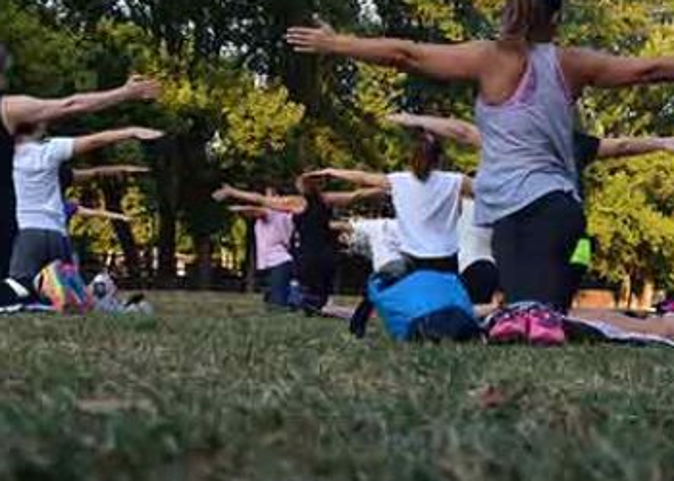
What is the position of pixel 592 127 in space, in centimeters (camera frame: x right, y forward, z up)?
(786, 4841, 348)

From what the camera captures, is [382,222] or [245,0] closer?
[382,222]

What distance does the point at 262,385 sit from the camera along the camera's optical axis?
14.6 feet

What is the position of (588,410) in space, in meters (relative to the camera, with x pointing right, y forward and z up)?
(0.62, 3.89, -0.42)

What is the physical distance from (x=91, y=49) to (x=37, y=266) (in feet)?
61.9

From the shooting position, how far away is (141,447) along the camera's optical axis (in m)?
2.83

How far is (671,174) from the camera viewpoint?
50.3 metres

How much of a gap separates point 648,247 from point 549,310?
1745 inches

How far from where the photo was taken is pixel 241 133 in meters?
35.2

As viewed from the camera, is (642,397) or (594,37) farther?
(594,37)

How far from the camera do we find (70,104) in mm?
11331

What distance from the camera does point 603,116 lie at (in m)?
49.6

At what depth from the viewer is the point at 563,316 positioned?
841 centimetres

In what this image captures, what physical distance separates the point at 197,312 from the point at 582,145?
21.3 ft

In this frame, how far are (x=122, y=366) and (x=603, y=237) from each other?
4596 centimetres

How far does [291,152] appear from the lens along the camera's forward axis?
3718 cm

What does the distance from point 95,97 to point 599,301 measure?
4050 centimetres

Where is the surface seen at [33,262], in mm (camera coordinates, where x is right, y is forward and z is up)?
(-2733, 14433, -200)

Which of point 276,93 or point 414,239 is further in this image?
point 276,93

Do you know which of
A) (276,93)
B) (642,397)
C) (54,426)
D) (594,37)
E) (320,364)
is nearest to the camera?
(54,426)

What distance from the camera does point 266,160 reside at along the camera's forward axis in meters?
37.5

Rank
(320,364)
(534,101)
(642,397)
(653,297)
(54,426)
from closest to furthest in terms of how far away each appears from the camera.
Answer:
(54,426) < (642,397) < (320,364) < (534,101) < (653,297)

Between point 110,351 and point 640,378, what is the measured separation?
80.5 inches
